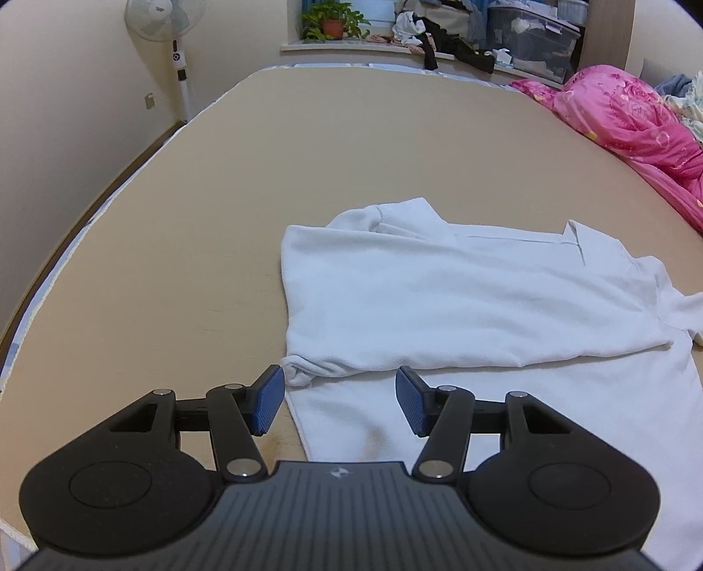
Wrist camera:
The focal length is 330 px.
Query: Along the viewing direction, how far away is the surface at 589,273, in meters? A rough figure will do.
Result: Looks like 0.32 meters.
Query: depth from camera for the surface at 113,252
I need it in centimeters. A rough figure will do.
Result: That's 34 centimeters.
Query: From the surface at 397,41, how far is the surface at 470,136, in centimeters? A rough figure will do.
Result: I'd say 157 centimeters.
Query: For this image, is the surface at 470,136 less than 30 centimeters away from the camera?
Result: no
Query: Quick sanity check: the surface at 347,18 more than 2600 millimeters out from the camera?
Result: no
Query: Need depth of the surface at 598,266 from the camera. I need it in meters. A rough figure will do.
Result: 0.34 meters.
